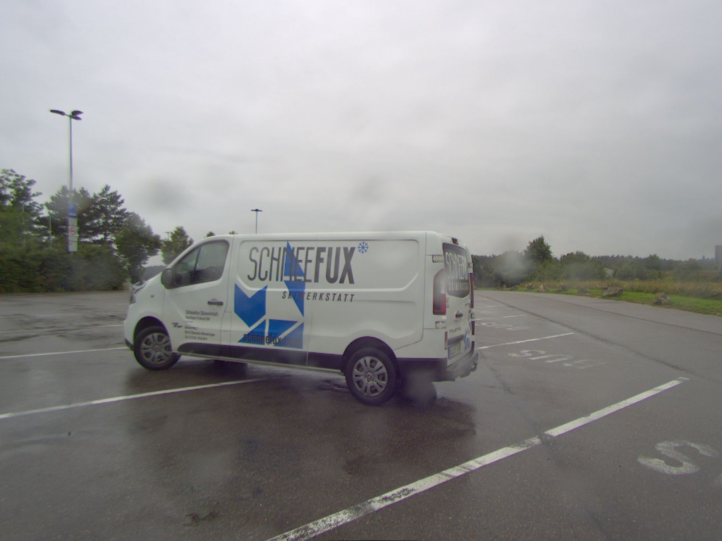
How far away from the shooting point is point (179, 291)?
6447mm

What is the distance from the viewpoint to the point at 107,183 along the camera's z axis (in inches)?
2158

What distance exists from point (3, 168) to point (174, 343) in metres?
62.6

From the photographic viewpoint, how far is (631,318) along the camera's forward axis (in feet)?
45.2

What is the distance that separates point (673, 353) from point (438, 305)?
20.9 ft

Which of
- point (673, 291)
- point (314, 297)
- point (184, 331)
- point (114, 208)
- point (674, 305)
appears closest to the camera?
point (314, 297)

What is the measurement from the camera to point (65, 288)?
26511 millimetres

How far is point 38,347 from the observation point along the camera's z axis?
26.0 feet

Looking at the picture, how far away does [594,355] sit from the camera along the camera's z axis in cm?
808

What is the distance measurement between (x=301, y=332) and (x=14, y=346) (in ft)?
19.9

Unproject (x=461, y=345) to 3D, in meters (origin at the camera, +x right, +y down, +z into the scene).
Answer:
(1.13, 0.81, 4.92)

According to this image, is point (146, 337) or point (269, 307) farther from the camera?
point (146, 337)

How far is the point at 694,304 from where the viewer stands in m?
17.2

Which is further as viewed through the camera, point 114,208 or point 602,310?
point 114,208

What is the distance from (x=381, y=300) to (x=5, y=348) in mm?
7041

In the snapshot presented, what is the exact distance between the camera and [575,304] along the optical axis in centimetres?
1944

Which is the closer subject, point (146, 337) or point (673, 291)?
point (146, 337)

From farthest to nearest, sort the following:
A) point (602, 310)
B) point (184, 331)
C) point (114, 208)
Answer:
point (114, 208) > point (602, 310) > point (184, 331)

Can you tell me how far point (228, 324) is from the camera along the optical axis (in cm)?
600

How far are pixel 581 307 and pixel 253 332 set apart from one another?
1581 cm

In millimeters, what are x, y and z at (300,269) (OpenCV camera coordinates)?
(-741, -8, 5519)

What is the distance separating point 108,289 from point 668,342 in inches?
1236

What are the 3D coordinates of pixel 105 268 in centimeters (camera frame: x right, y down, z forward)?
(-1675, -16, 2985)
